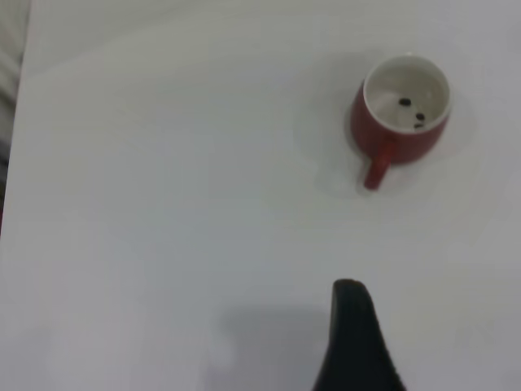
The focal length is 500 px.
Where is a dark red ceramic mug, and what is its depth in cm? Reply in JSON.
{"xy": [400, 113], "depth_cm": 53.0}
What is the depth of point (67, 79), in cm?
59.0
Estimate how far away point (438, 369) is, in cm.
47.2
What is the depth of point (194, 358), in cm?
49.7
